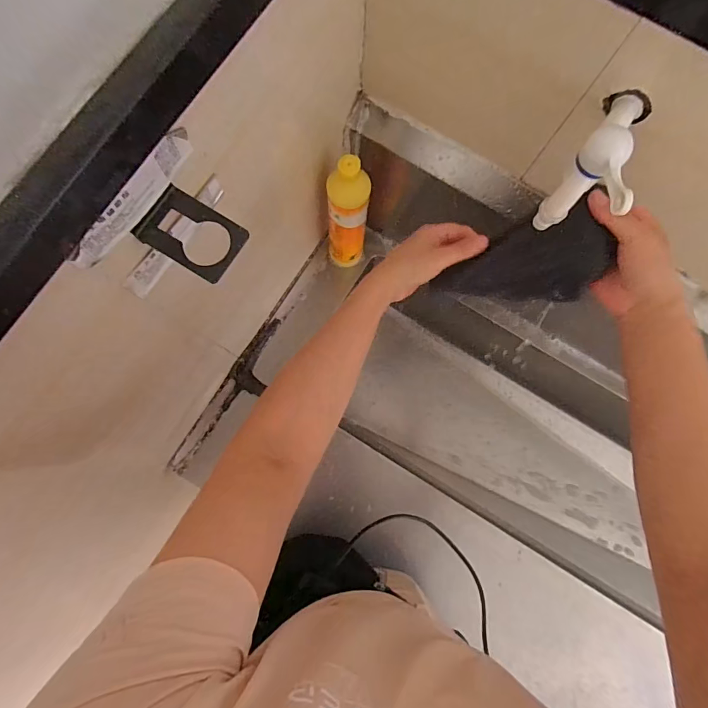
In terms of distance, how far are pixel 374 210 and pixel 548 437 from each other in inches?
24.41

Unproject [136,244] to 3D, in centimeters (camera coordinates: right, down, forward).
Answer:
(-16.0, -8.1, 30.0)

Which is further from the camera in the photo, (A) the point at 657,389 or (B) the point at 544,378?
(B) the point at 544,378

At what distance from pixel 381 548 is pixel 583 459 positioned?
1.756 ft

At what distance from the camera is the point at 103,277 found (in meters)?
0.287

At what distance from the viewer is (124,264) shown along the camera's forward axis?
0.988 feet

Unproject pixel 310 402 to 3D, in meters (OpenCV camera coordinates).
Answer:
(-0.039, 0.043, 0.365)

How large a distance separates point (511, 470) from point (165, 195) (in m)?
0.849

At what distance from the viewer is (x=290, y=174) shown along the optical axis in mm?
549

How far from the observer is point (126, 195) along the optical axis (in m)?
0.266

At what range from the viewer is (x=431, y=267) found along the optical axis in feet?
1.425

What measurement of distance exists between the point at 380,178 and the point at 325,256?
161mm

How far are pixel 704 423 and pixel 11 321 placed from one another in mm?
483

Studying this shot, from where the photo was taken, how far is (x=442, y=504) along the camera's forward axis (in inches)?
25.73

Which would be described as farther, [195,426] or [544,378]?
[544,378]

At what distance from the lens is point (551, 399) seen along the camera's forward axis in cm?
89.4

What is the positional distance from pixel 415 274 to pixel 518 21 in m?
0.227

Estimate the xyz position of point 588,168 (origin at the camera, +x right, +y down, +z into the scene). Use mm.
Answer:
(178, -141, 310)

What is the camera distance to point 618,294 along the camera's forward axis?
366 millimetres

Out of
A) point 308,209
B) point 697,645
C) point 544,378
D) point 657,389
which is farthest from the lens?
point 544,378

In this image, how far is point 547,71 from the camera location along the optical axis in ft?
1.191

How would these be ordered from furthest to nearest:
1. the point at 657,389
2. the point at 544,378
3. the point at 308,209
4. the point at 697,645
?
the point at 544,378 > the point at 308,209 > the point at 657,389 > the point at 697,645
